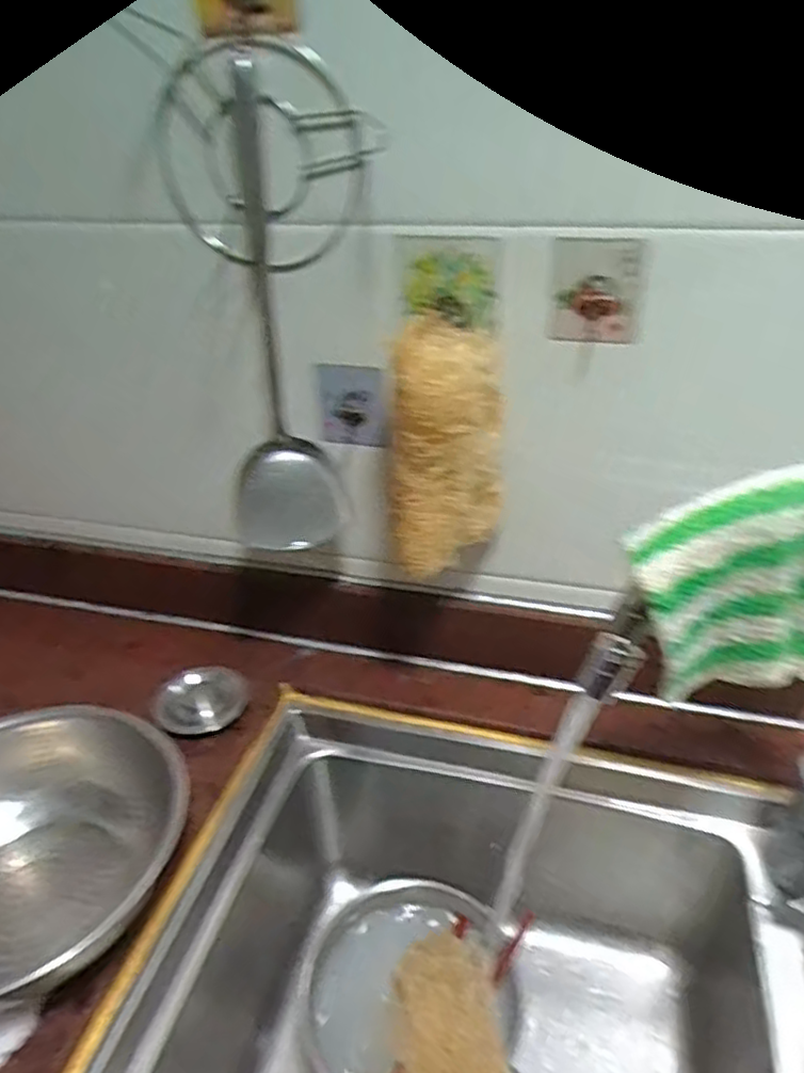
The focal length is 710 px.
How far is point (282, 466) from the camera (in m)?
0.565
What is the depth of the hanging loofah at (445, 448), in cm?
54.1
